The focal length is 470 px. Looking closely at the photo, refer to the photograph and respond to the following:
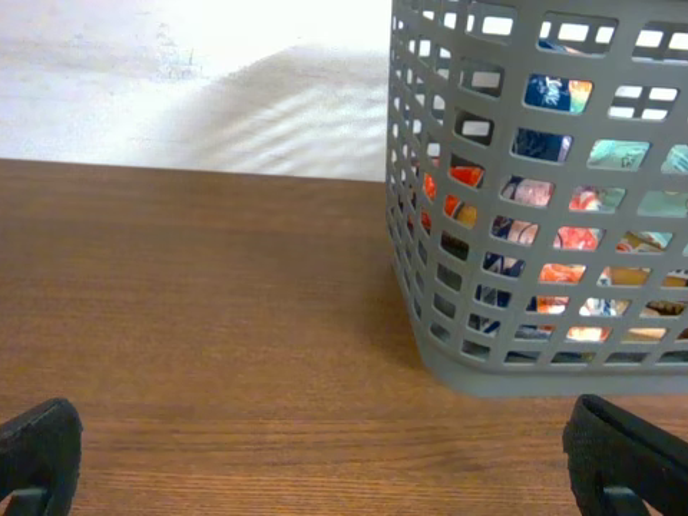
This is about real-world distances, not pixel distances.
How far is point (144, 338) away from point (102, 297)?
6.7 centimetres

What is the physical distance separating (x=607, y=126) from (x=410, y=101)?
0.138m

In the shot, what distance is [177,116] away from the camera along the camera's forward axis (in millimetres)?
576

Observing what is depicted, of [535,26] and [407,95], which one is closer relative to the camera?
[535,26]

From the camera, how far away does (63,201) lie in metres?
0.514

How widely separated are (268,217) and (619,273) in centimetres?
35.6

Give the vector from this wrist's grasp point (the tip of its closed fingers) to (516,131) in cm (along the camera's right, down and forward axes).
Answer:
(7.9, -9.1, 11.4)

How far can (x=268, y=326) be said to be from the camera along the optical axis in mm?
370

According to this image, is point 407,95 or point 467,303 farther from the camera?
point 407,95

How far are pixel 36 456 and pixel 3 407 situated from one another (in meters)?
0.272

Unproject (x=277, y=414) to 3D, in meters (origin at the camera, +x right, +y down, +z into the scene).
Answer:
(-0.043, 0.102, 0.301)

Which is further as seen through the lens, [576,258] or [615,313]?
[615,313]

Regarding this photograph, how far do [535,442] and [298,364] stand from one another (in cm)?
16.7

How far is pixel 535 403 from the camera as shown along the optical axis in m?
0.326

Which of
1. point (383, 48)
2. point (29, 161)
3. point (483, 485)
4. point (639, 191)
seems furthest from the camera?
point (29, 161)

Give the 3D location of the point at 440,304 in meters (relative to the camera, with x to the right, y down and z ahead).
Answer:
(0.065, 0.031, 0.313)

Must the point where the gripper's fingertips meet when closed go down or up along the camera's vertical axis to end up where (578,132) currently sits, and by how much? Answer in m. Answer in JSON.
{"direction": "up", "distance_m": 0.087}

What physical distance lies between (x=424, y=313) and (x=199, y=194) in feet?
1.150

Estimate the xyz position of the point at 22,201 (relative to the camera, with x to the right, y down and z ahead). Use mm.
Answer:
(-355, -62, 506)

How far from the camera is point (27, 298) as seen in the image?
14.64 inches

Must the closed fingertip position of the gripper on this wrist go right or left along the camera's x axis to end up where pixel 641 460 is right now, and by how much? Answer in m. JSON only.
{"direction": "right", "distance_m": 0.045}

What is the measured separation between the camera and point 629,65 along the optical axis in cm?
18.0

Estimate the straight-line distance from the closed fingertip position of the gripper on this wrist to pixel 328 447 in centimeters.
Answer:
20.6

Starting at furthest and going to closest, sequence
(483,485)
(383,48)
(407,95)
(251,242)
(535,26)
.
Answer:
(383,48) > (251,242) > (407,95) > (483,485) > (535,26)

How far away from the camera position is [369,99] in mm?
572

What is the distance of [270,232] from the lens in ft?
1.612

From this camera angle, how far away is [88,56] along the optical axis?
21.05 inches
